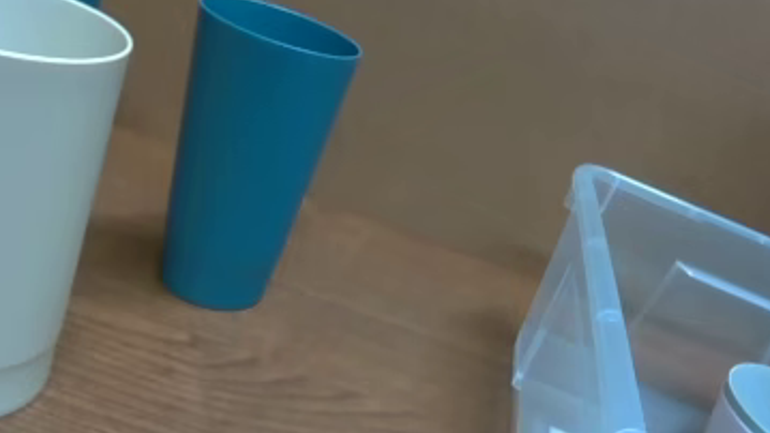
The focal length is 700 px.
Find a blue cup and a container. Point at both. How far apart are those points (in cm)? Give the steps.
Blue cup: pixel (271, 71), depth ≈ 34.0 cm
Container: pixel (676, 299), depth ≈ 49.1 cm
Difference across the image ≈ 28.7 cm
Depth difference = 49.1 - 34.0 = 15.1 cm
Distance = √(difference across the image² + depth difference²) = √(28.7² + 15.1²) = 32.4 cm
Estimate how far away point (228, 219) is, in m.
0.39
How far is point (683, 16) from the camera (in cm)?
51.9
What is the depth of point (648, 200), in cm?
46.5
